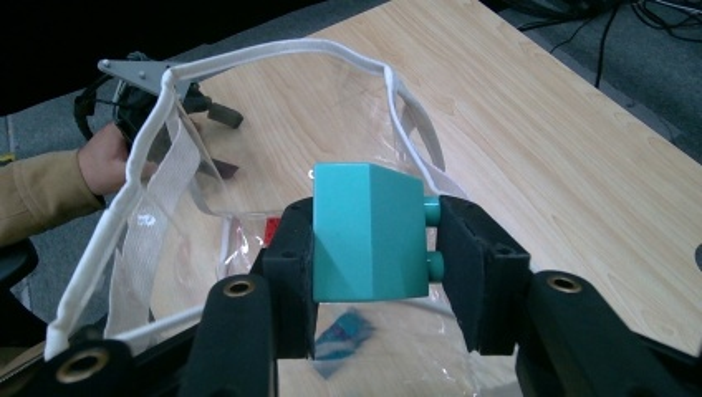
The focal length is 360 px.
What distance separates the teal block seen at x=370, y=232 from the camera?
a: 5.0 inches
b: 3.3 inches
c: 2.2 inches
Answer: b
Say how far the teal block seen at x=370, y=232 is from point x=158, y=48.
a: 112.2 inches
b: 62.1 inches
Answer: b
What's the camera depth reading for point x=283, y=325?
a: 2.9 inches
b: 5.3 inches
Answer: a
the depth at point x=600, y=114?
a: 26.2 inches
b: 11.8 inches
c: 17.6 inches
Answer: c
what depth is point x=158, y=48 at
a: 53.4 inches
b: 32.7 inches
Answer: a
